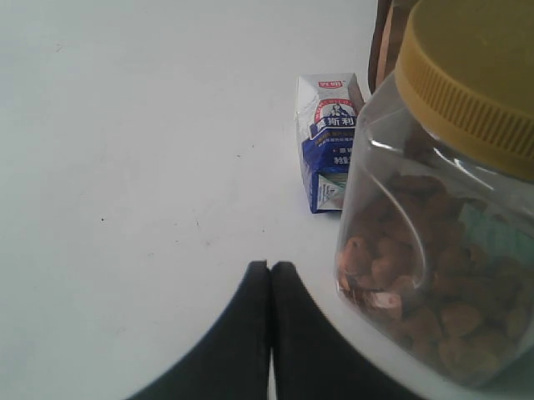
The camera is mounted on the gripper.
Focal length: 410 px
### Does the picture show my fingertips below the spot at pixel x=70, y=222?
Yes.

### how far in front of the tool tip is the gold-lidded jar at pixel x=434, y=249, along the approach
Roughly 2.9 centimeters.

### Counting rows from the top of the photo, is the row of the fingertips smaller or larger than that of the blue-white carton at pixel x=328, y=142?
Larger.

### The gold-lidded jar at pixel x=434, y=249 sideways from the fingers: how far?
Right: 5.9 centimeters.

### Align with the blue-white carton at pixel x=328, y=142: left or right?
Right.

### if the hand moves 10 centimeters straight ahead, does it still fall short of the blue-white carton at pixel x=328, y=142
Yes.

